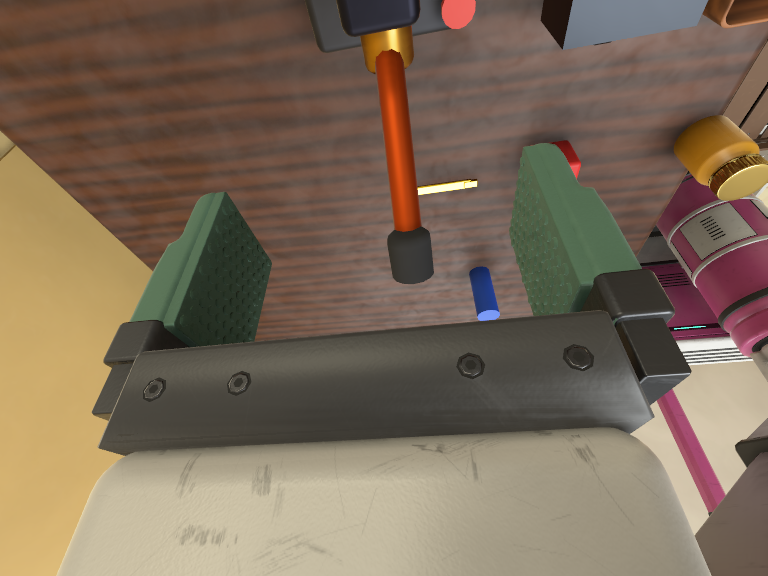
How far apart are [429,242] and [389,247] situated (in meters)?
0.025

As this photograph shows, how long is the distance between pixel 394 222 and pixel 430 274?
41 mm

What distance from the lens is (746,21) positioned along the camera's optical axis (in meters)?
0.297

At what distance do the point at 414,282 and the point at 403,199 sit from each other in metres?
0.052

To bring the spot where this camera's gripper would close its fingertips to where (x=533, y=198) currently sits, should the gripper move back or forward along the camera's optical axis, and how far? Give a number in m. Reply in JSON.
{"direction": "back", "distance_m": 0.026}

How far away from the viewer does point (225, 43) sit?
13.69 inches

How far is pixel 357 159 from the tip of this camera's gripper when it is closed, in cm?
35.2

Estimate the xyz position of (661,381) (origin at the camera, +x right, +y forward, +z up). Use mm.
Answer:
(50, 65, -17)

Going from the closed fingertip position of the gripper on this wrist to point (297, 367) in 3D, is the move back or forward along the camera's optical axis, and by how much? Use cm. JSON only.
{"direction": "back", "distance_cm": 6.0}

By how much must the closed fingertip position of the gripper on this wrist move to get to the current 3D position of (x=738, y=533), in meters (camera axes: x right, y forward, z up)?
(0.183, 0.054, -0.151)

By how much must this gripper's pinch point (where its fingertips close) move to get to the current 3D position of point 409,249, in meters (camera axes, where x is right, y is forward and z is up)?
(0.018, 0.087, -0.003)

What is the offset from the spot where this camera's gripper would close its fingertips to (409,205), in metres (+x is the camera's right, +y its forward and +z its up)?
(0.018, 0.095, 0.025)

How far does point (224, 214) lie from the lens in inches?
4.61

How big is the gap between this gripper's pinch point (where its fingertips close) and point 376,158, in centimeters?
35.0

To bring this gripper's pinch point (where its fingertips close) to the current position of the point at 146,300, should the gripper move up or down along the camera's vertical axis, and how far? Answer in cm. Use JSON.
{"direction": "down", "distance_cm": 3.0}

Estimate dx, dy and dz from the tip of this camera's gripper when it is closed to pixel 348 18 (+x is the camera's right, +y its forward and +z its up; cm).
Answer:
(-1.5, 4.6, 10.4)

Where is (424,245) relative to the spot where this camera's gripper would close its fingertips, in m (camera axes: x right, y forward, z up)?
(0.027, 0.090, -0.001)

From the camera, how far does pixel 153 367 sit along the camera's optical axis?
0.074 metres

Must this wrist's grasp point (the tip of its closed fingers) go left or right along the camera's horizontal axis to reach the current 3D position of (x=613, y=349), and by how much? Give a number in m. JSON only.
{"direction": "right", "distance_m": 0.041}

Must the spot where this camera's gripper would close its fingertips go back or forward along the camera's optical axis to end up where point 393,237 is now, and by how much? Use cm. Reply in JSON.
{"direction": "forward", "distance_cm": 9.3}
